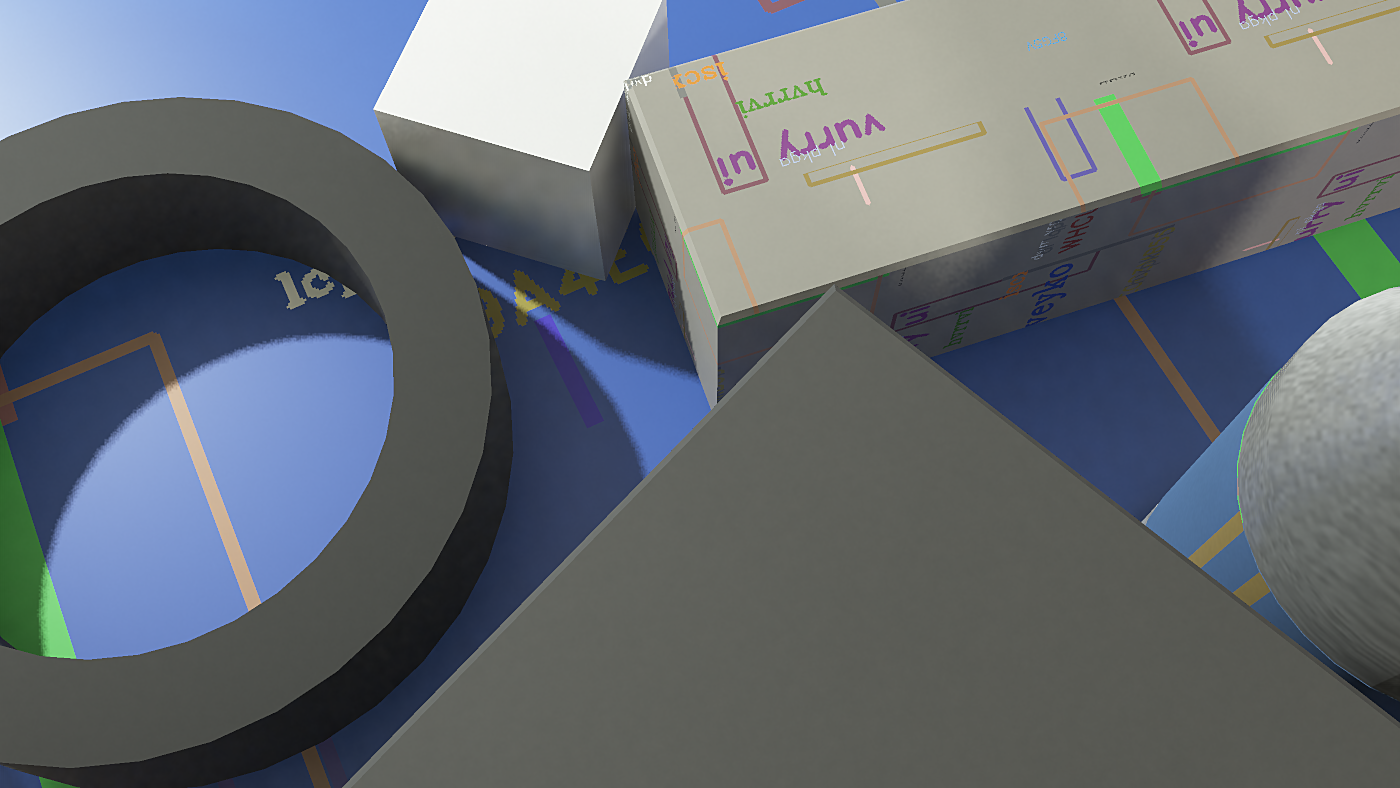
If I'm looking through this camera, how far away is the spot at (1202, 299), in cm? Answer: Around 23.4 cm.
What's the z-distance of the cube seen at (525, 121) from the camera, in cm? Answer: Around 20.8 cm.
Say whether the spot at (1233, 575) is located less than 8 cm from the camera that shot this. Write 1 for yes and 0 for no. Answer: 0
